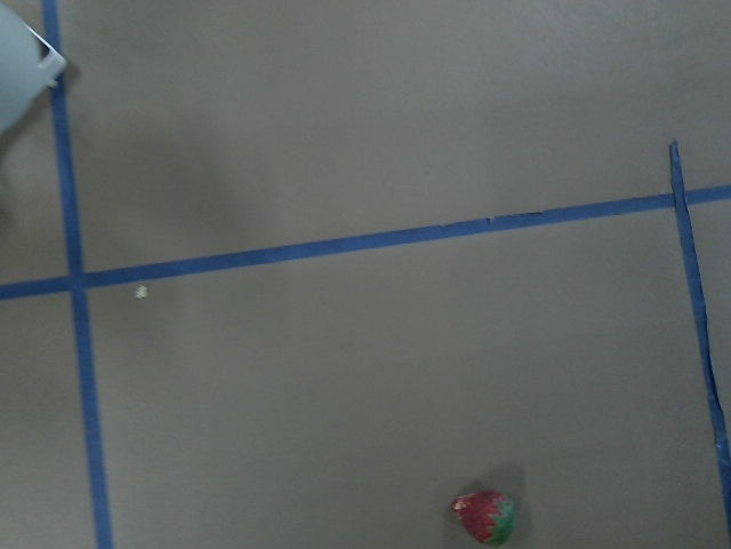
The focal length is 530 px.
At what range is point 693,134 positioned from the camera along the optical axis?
36.5 centimetres

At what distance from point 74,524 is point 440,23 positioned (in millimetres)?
392

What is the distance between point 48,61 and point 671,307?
429 mm

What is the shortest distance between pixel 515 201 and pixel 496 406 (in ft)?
0.441

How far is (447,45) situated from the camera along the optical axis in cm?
35.6

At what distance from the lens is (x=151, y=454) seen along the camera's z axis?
1.065ft

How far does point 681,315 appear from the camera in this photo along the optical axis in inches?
14.00

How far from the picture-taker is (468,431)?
0.340 m

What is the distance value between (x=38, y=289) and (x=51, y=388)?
61 mm

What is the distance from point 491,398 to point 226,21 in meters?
0.299

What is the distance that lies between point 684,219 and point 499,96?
5.94 inches

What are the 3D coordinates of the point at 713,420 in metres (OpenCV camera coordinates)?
(0.231, 0.095, 0.353)

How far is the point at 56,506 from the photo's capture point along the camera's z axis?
0.319 metres

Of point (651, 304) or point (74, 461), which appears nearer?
point (74, 461)

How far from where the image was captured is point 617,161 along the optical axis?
35.9cm

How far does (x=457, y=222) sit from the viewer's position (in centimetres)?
34.8

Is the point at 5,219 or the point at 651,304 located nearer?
the point at 5,219

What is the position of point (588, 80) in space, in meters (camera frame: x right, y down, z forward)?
(0.152, -0.134, 0.361)

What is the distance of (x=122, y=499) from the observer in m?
0.322

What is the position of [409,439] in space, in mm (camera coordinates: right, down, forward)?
(27, 103, 337)
